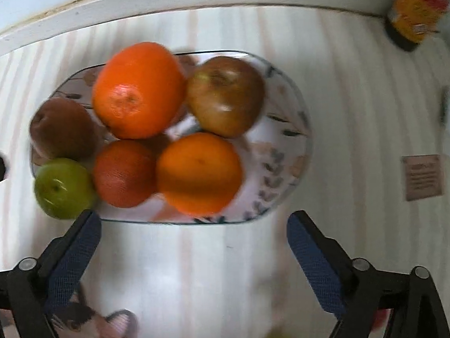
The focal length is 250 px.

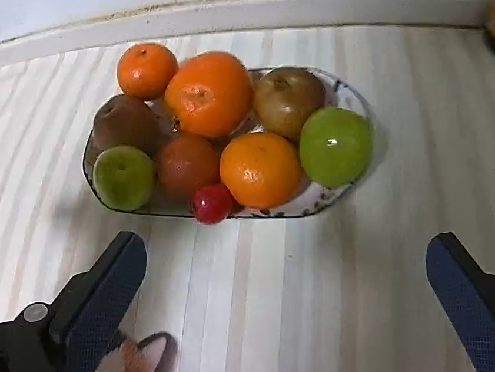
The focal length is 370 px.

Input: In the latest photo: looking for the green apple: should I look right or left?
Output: right
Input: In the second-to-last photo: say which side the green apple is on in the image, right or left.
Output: left
